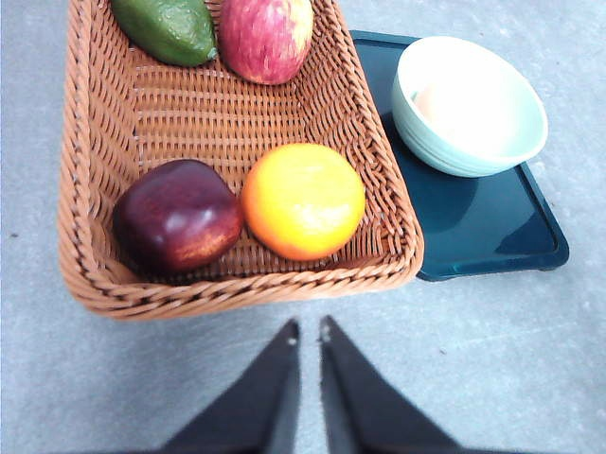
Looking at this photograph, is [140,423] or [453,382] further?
[453,382]

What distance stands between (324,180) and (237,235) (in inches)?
2.36

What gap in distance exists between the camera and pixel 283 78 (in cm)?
33.7

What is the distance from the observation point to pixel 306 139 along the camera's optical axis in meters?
0.349

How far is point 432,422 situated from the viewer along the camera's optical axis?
0.249 feet

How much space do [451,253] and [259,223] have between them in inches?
6.71

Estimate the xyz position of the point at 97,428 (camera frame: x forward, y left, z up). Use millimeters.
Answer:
(223, 112, -105)

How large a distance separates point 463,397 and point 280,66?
27.0 cm

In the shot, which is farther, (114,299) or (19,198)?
(19,198)

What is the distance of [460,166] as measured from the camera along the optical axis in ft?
1.120

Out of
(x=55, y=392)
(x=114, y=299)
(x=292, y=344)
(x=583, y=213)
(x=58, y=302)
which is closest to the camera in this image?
(x=292, y=344)

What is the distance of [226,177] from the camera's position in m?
0.307

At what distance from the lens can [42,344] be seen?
0.234 m

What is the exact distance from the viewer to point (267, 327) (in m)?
0.274

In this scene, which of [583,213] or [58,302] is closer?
[58,302]

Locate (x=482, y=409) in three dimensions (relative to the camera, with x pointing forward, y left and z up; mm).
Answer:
(290, -112, -123)

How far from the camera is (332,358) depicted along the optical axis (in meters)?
0.098

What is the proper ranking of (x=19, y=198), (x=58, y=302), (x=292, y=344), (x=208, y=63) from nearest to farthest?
(x=292, y=344)
(x=58, y=302)
(x=19, y=198)
(x=208, y=63)

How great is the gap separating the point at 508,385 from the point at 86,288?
27.7 centimetres

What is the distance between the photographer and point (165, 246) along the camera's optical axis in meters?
0.217

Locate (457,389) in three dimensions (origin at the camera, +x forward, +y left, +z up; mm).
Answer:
(292, -96, -110)

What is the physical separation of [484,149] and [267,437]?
37.5 cm
